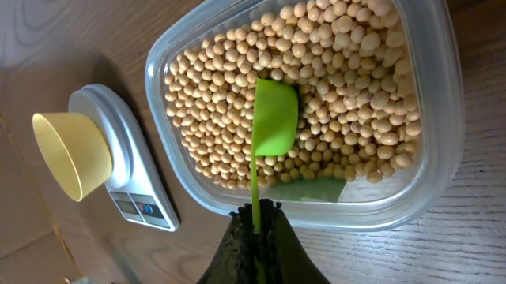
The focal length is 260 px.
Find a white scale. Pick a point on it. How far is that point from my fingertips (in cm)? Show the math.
Where the fingertips would meet: at (250, 234), depth ≈ 9.5 cm
White scale: at (134, 186), depth ≈ 35.6 cm
Forward = object depth - fingertip depth = 35.6 - 9.5 = 26.1 cm
Right of the fingertips ≈ -16.1 cm
Down from the fingertips ≈ 2.9 cm
Distance = sqrt(forward^2 + right^2 + down^2) = sqrt(26.1^2 + (-16.1)^2 + 2.9^2) = 30.8 cm
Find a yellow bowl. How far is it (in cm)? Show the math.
Location: (71, 141)
Opposite edges: (56, 113), (94, 188)
Apparent size = sqrt((94 - 56)^2 + (188 - 113)^2) = 84 px
Actual size ≈ 10.0 cm
Distance from the camera = focal length * actual size / apparent size = 260 * 10.0 / 84 = 31.0 cm
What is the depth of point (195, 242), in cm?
35.4
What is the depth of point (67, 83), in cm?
43.2
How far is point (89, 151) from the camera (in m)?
0.30
